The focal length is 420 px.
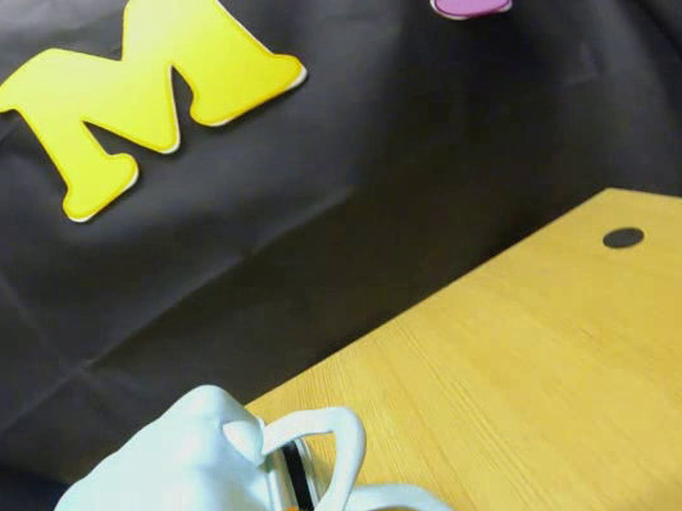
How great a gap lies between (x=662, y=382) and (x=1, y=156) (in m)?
0.743

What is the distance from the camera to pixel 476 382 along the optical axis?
1.068 feet

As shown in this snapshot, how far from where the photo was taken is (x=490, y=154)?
489 millimetres

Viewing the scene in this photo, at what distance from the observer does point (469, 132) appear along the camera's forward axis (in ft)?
1.573

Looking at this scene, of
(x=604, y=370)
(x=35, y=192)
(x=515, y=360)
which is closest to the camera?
(x=604, y=370)

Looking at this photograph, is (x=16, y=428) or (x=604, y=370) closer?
(x=604, y=370)

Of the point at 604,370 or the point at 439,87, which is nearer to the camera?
the point at 604,370

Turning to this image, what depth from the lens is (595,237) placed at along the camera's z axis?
1.449ft

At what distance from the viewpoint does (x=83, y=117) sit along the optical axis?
40.5 centimetres

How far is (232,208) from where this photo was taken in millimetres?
446

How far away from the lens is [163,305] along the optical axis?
0.448 meters

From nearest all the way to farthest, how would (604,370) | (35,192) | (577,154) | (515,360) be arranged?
(604,370), (515,360), (35,192), (577,154)

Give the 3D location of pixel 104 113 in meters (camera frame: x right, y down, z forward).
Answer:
(-0.271, -0.212, 0.408)

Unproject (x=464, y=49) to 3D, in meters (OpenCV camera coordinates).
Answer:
(0.160, -0.319, 0.463)

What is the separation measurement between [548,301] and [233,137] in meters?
0.387

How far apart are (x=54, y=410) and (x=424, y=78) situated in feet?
2.285

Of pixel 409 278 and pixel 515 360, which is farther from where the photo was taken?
pixel 409 278

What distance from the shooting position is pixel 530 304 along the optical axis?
0.392 m

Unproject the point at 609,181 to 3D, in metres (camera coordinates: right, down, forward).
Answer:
(0.422, -0.162, 0.550)

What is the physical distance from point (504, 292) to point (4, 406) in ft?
2.326

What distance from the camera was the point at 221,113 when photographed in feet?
1.411

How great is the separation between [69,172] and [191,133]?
0.520ft

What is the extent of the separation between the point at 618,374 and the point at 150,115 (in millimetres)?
537
